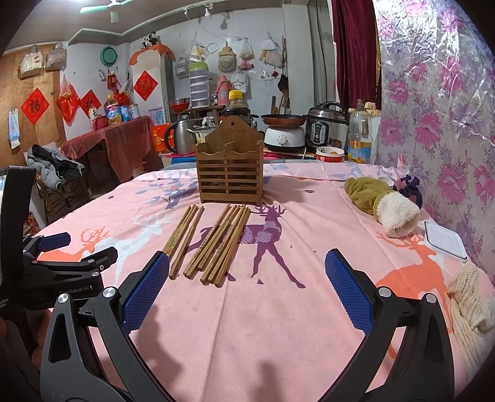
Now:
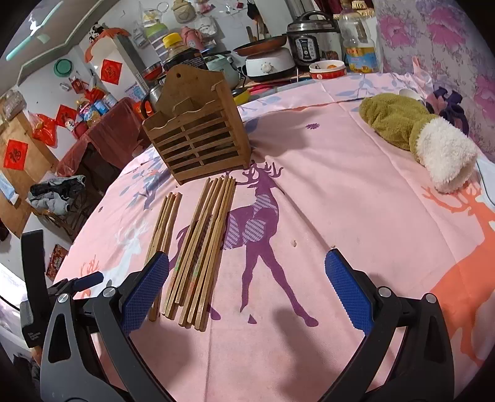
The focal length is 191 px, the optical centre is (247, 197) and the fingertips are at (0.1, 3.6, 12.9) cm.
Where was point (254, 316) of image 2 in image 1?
[261, 280]
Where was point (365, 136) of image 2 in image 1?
[344, 203]
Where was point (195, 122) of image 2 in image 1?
[236, 161]
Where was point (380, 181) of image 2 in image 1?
[348, 226]
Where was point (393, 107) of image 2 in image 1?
[368, 186]
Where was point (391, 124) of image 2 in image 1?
[363, 195]
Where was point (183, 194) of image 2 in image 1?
[205, 208]
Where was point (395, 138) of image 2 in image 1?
[364, 205]
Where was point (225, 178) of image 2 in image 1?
[242, 206]
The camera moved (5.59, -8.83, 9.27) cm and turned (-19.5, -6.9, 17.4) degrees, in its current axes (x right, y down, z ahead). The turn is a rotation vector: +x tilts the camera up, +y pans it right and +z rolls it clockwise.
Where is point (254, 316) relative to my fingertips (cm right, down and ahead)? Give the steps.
In image 1: (261, 280)
Lens distortion: too large to triangulate
Estimated depth ≈ 13.6 cm
Right of the camera ≈ 0.5 cm
Down from the camera ≈ 9.9 cm
From the fingertips = (right, down, depth) - fingertips = (0.5, 9.9, 13.6) - (0.1, 3.6, 12.9) = (0.4, 6.3, 0.7) cm
Would the fingertips close on that exact spot? no
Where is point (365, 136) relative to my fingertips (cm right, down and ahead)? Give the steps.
In image 1: (344, 203)
Lens distortion: too large to triangulate
Estimated depth ≈ 23.9 cm
Right of the camera ≈ 17.9 cm
Down from the camera ≈ -9.3 cm
From the fingertips = (right, down, depth) - fingertips = (17.9, -9.3, 23.9) - (0.1, 3.6, 12.9) = (17.8, -12.9, 11.0) cm
Would the fingertips close on that exact spot? no
